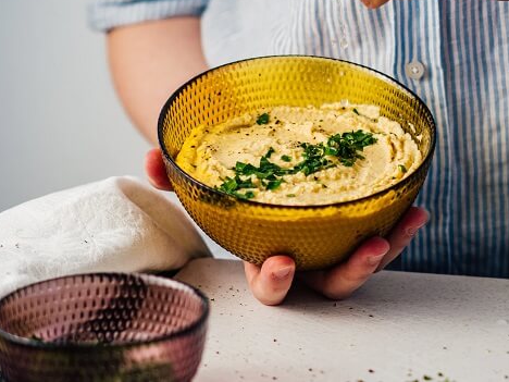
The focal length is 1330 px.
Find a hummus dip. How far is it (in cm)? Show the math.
Position in the image: (302, 153)
Endpoints: (176, 158), (420, 151)
Span in the image = √((420 - 176)² + (158 - 151)²) = 244 px
Real span ≈ 13.7 cm
Distance = focal length × real span / span in the image = 1330 × 13.7 / 244 = 74.7 cm
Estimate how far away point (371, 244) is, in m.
0.72
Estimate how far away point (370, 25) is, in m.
0.89
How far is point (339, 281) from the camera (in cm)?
74.3
